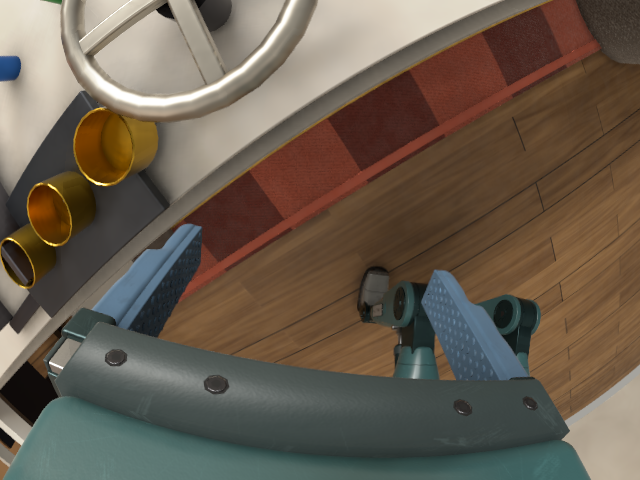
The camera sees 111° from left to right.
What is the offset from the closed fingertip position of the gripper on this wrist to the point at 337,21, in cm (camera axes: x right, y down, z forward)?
(1.2, -15.9, 3.5)

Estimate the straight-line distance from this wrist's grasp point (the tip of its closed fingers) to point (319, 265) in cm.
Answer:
96.9

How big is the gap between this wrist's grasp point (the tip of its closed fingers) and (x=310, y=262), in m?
0.963

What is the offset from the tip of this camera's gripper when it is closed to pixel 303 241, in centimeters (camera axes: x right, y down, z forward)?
(-5.3, -0.8, 92.8)

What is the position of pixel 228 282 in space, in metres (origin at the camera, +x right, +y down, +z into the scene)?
(-0.327, 0.152, 1.143)

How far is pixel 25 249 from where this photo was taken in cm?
20.2

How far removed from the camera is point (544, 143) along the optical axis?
0.938m

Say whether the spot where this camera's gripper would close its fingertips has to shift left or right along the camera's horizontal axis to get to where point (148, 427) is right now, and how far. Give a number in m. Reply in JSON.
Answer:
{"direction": "left", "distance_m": 0.027}

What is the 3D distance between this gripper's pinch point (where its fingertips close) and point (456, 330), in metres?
0.068

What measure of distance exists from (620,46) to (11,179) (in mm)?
1543

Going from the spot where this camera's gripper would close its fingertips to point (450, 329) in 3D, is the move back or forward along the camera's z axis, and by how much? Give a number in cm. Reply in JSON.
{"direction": "back", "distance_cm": 2.6}

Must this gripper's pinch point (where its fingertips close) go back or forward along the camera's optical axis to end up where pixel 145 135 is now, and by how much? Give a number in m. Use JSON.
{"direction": "forward", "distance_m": 0.034}

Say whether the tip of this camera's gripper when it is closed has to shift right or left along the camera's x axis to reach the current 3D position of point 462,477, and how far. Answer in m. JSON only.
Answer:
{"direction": "right", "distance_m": 0.025}

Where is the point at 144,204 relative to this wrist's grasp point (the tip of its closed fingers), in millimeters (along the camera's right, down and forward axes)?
(-132, -40, 72)

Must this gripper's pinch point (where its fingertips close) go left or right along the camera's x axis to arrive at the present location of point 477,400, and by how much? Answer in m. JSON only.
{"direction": "right", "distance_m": 0.036}

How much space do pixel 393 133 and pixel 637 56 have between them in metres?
0.987

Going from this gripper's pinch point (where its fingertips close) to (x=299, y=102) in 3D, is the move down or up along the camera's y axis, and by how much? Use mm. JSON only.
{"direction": "up", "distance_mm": 107}

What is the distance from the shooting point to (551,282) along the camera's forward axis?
1.180 meters

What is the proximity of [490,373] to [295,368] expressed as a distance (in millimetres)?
70

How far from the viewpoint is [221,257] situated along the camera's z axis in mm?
1080
